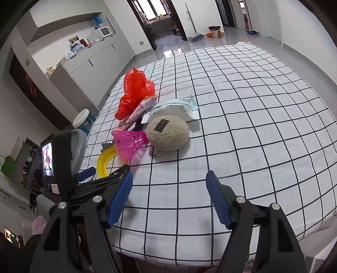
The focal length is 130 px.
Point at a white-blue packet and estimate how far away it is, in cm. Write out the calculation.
Position in the image: (174, 109)
Endpoints: (148, 116), (197, 106)
Span in the image = sqrt((197 - 148)^2 + (116 - 106)^2) = 50 px
Physical span: about 9.6 cm
Depth = focal length * physical span / span in the image = 130 * 9.6 / 50 = 25.0 cm
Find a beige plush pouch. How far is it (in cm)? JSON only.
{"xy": [168, 134], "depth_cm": 19.5}
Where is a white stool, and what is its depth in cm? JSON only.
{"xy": [83, 117], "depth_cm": 114.1}
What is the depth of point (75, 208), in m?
0.06
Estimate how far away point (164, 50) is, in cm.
220.2
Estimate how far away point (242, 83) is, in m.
0.26
